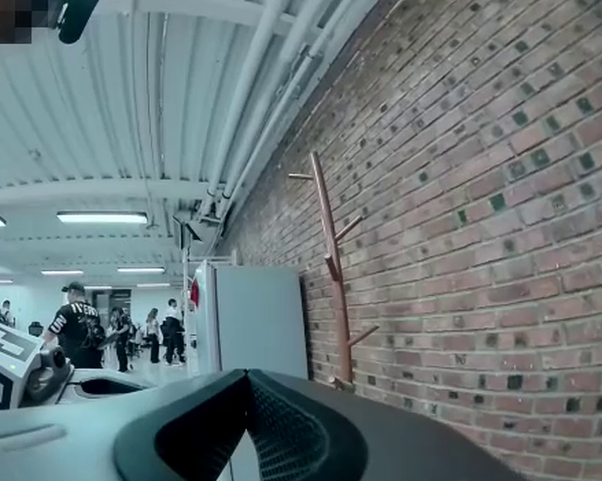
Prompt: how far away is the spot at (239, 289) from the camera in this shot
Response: roughly 0.97 m

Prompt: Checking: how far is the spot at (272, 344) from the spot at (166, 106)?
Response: roughly 2.03 m

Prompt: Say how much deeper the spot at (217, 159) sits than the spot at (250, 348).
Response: roughly 0.73 m

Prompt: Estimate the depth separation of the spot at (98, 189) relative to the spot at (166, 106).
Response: roughly 0.31 m

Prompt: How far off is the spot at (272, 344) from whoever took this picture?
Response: roughly 0.97 m

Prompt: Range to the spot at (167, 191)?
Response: roughly 2.19 m

